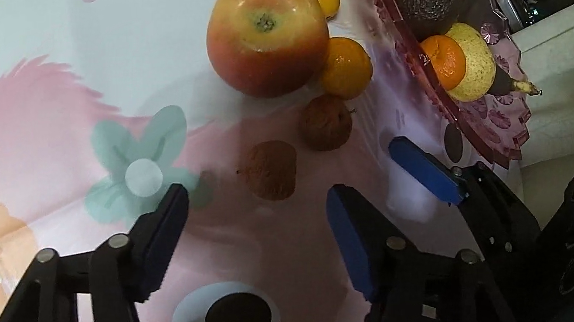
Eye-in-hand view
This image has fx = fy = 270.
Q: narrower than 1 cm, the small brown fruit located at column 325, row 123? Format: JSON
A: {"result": false}
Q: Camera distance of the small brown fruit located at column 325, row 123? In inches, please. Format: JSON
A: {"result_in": 5.8}
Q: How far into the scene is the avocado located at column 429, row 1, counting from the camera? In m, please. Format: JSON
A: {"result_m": 0.163}
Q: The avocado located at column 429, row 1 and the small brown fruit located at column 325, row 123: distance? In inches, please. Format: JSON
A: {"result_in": 5.4}
